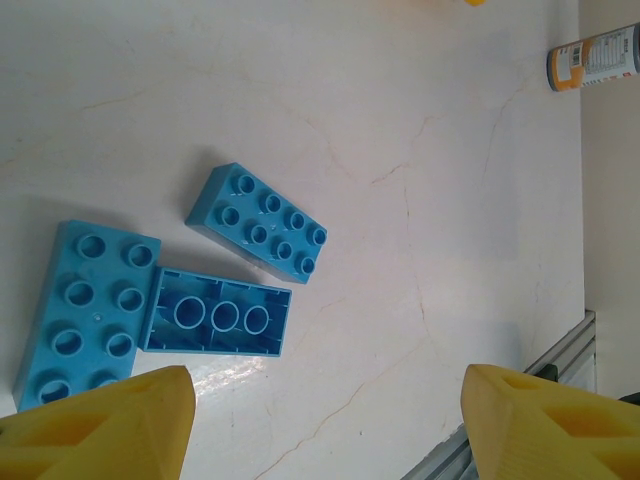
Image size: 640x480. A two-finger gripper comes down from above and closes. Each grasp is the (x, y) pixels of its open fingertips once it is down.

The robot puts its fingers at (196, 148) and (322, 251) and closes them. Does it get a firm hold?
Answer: Yes

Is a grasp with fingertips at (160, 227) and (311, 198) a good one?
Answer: Yes

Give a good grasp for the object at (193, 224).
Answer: [[197, 154], [304, 287]]

